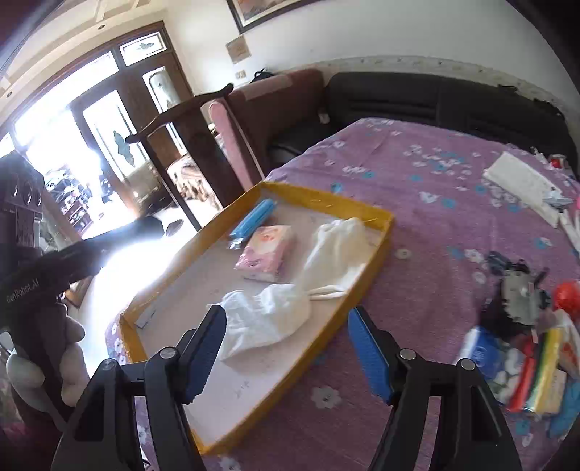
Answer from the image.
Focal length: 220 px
(1) please estimate depth for the spot at (114, 146)
Answer in cm. Say it as you would aloud.
Solution: One hundred ninety-eight centimetres.
(2) Which of the spot at (124, 388) and the spot at (233, 317) is at the greater distance from the camera?
Solution: The spot at (233, 317).
(3) Distance, the spot at (324, 358) to the spot at (433, 248)? Answer in cm. Say it as you would aloud.
Solution: Eighteen centimetres.
